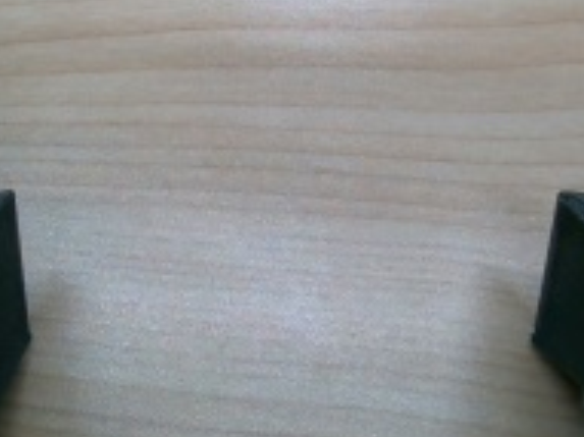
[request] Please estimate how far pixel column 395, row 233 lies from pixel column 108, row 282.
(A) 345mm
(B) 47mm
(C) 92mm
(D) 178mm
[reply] (B) 47mm
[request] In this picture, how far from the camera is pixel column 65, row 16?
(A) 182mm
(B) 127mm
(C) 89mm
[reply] (B) 127mm
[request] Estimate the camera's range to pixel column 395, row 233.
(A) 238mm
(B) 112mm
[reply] (B) 112mm
